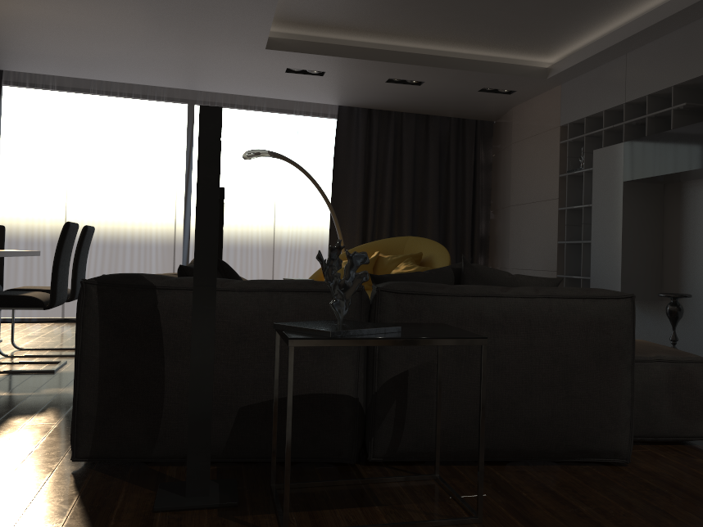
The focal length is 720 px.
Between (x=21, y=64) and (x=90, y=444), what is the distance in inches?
214

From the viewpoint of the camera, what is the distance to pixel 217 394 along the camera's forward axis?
2.69m

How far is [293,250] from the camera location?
8.61m

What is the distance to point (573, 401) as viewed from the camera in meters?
2.72

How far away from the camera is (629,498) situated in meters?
2.39

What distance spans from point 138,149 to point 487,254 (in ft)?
14.0

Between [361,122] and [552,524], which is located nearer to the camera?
[552,524]

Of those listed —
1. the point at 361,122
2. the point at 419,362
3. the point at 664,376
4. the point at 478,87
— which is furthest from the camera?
the point at 361,122

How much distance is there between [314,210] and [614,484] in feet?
21.2

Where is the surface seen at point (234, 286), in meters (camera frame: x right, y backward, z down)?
(-0.44, -2.78, 0.09)

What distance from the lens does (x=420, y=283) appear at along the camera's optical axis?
9.32 feet

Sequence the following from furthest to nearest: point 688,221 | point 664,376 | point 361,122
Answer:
point 361,122 > point 688,221 > point 664,376

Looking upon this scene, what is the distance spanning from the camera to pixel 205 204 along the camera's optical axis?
2367 mm

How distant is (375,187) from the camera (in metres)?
8.56

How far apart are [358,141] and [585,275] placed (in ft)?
10.8

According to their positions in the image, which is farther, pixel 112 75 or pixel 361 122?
pixel 361 122

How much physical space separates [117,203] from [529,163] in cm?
445

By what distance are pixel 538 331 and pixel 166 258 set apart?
20.2 feet

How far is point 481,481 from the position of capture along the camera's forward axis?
2.18 meters

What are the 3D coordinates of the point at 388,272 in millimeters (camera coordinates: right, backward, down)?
(353, -6795, 80)

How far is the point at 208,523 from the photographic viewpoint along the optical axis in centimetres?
220

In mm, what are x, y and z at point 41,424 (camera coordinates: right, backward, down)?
(-1383, -3415, 719)

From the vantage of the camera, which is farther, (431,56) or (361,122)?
(361,122)
